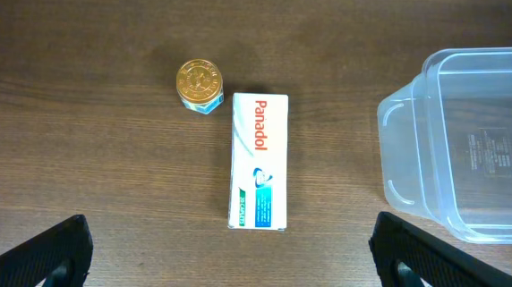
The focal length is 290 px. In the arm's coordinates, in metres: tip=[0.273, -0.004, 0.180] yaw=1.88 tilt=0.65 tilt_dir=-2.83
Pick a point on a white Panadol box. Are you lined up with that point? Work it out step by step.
White Panadol box: at (258, 189)
Spot straight below the gripper: (233, 202)
Gap right in the picture ~ 0.021 m
Gap up in the picture ~ 0.011 m
Picture right, in the arm's axes = (cos(yaw), sin(yaw)) = (cos(1.88), sin(1.88)) = (-0.304, 0.953)
Picture up, in the arm's axes = (-sin(yaw), cos(yaw)) = (-0.953, -0.304)
Move = gap right * picture right + gap up * picture up = 0.021 * (-0.304, 0.953) + 0.011 * (-0.953, -0.304) = (-0.017, 0.017) m
Target = tip + move = (0.273, -0.004) + (-0.017, 0.017) = (0.256, 0.013) m
Distance to move = sqrt((-0.017)**2 + 0.017**2) = 0.024 m
Lined up (within 0.02 m)? 0.024 >= 0.02, so no
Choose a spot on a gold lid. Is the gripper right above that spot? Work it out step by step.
Gold lid: at (199, 77)
Spot straight below the gripper: (233, 202)
Gap right in the picture ~ -0.030 m
Gap up in the picture ~ 0.104 m
Picture right, in the arm's axes = (cos(yaw), sin(yaw)) = (cos(1.88), sin(1.88)) = (-0.304, 0.953)
Picture up, in the arm's axes = (-sin(yaw), cos(yaw)) = (-0.953, -0.304)
Move = gap right * picture right + gap up * picture up = -0.030 * (-0.304, 0.953) + 0.104 * (-0.953, -0.304) = (-0.090, -0.060) m
Target = tip + move = (0.273, -0.004) + (-0.090, -0.060) = (0.183, -0.064) m
Distance to move = sqrt((-0.090)**2 + (-0.060)**2) = 0.108 m
Lined up (within 0.02 m)? 0.108 >= 0.02, so no
